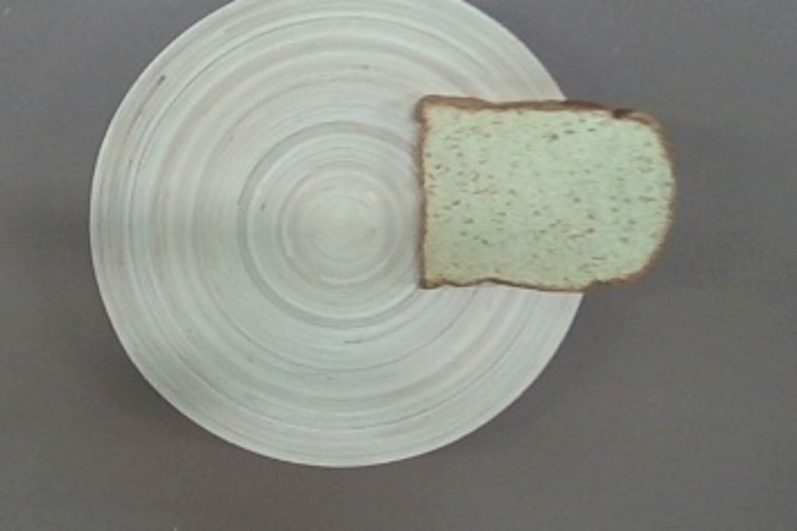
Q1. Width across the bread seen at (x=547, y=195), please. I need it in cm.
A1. approximately 13.9 centimeters

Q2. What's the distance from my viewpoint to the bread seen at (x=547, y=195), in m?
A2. approximately 0.499 meters

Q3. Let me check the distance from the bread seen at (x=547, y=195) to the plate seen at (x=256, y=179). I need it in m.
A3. approximately 0.172 meters

